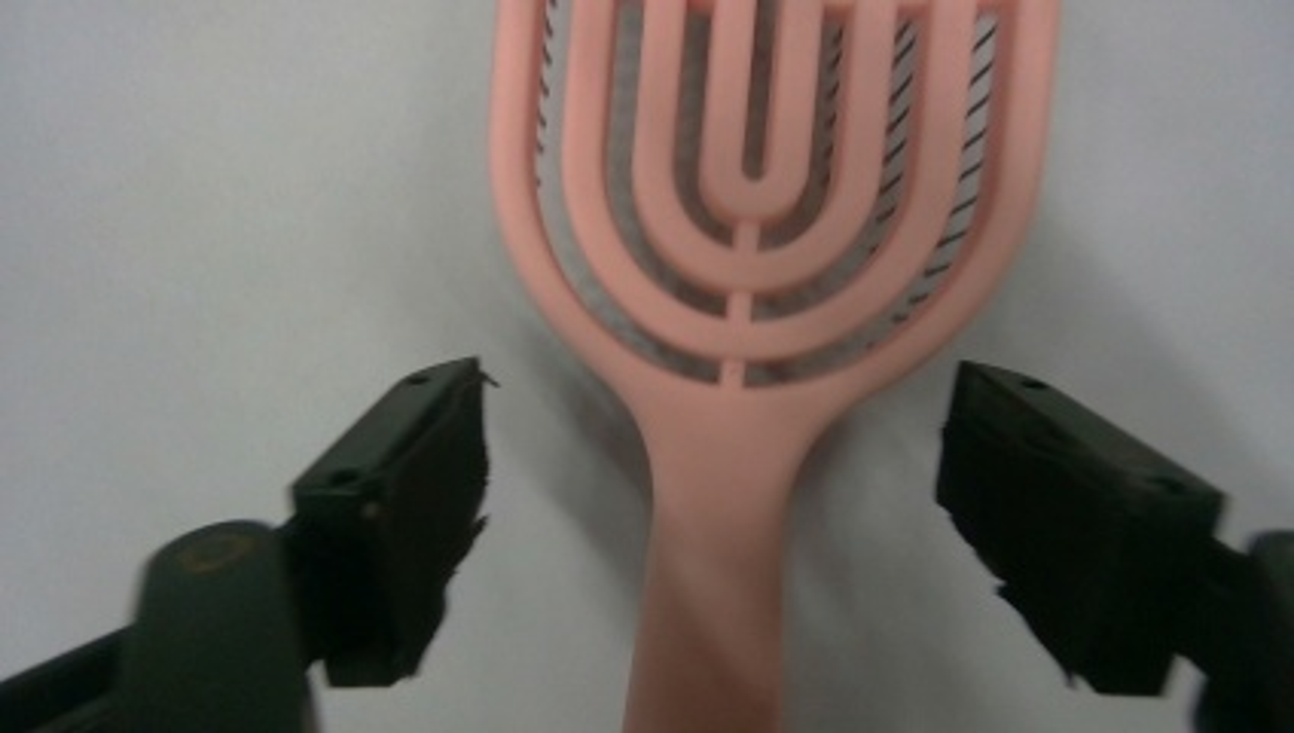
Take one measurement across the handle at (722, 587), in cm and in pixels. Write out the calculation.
Actual size ≈ 2.0 cm
Opposite edges: (646, 581), (780, 592)
Size in pixels = sqrt((780 - 646)^2 + (592 - 581)^2) = 134 px
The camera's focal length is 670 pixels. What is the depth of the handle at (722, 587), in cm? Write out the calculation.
Depth = focal length * actual size / size in pixels = 670 * 2.0 / 134 = 10.0 cm
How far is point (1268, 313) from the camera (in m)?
0.12
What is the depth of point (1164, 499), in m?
0.06
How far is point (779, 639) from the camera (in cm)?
9.8
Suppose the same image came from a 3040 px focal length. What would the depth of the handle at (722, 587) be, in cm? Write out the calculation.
Depth = focal length * actual size / size in pixels = 3040 * 2.0 / 134 = 45.4 cm
